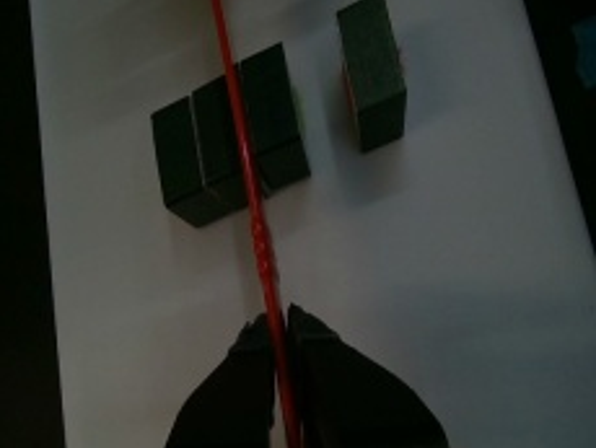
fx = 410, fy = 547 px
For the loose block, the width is 0.02 m.
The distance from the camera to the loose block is 0.16 m.
